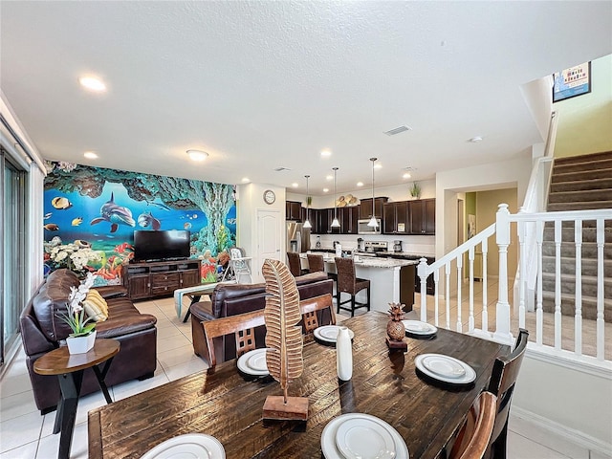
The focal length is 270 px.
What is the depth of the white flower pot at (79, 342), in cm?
188.0
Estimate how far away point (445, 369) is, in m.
1.295
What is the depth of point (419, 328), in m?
1.817
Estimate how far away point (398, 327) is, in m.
1.558
